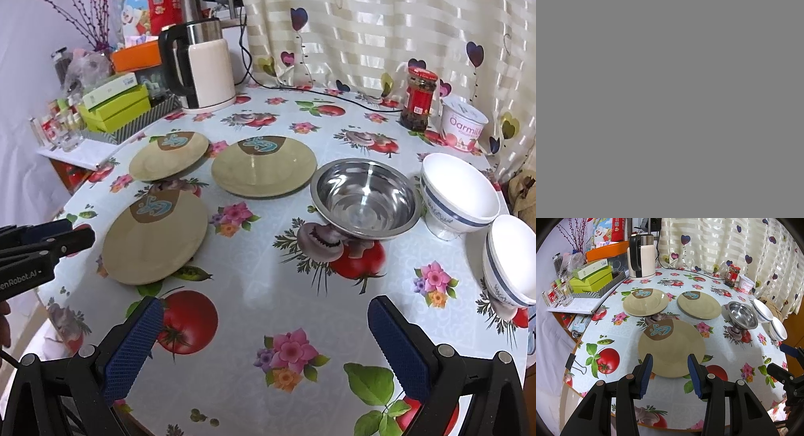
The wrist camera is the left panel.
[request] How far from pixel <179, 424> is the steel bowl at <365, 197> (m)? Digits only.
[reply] 0.318
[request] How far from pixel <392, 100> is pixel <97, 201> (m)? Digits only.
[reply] 0.709
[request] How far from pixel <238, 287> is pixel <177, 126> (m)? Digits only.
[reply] 0.435
